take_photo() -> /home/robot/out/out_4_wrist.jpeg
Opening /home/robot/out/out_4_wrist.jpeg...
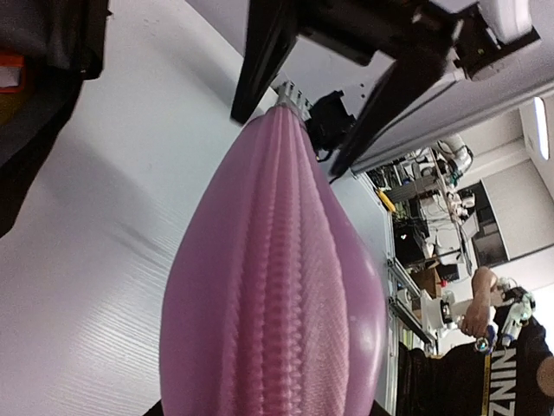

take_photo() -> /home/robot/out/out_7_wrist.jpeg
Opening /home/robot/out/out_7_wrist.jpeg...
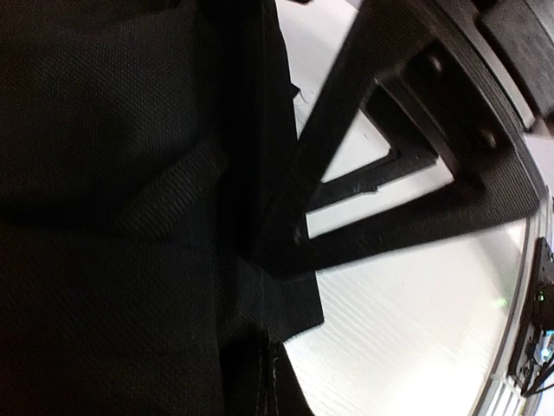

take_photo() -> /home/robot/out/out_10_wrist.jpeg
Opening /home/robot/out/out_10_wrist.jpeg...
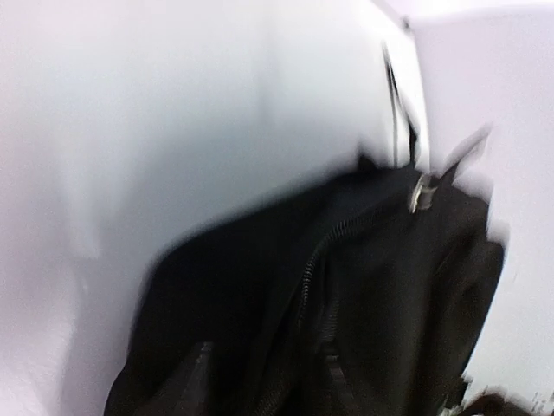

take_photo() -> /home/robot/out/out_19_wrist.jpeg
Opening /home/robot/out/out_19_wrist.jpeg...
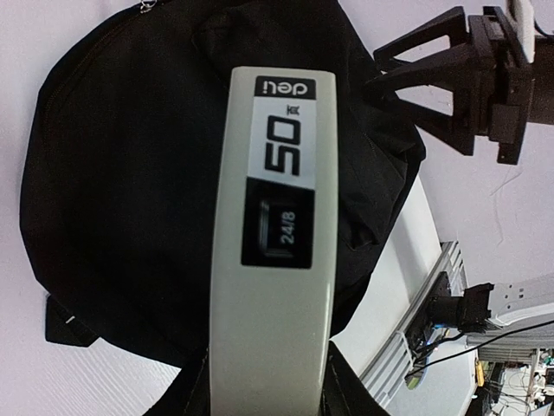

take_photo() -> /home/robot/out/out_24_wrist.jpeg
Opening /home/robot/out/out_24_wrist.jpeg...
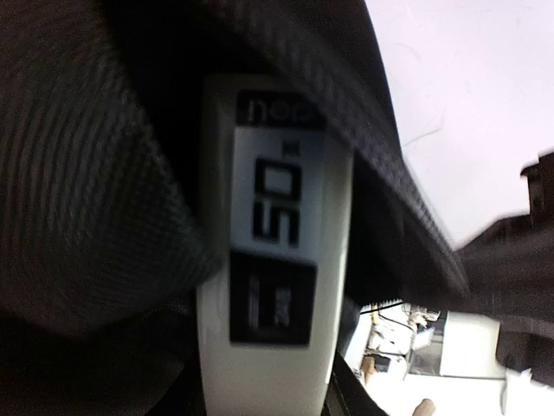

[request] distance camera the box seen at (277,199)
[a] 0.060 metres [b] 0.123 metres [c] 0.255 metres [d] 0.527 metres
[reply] [a]
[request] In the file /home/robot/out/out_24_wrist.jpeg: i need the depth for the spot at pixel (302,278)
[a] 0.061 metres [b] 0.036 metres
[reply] [a]
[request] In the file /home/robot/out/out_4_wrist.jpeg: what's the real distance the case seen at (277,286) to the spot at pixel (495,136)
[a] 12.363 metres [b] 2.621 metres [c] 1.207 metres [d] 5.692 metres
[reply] [d]
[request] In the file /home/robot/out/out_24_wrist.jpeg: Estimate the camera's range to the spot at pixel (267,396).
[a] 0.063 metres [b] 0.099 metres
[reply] [a]
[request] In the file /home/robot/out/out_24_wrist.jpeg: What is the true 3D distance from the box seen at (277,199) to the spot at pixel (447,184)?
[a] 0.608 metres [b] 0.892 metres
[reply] [a]
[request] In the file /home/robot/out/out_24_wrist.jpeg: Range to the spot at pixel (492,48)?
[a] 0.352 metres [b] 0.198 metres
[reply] [a]
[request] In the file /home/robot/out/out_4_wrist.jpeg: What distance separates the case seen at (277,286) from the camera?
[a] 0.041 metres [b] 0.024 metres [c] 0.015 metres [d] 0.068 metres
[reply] [d]
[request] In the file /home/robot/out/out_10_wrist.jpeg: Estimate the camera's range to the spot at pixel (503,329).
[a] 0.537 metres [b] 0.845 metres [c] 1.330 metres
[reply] [a]
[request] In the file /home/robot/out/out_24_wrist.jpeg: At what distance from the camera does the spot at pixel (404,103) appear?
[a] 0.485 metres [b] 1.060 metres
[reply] [a]
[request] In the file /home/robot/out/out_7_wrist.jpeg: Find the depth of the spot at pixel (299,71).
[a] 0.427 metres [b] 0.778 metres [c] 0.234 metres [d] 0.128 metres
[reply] [c]
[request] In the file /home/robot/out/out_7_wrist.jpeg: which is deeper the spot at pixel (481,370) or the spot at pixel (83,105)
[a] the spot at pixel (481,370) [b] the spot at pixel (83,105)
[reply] [a]
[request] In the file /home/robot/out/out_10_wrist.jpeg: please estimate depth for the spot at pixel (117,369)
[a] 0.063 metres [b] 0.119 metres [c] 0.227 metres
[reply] [b]
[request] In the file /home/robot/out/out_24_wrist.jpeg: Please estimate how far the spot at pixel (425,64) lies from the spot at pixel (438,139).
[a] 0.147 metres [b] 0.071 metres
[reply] [a]
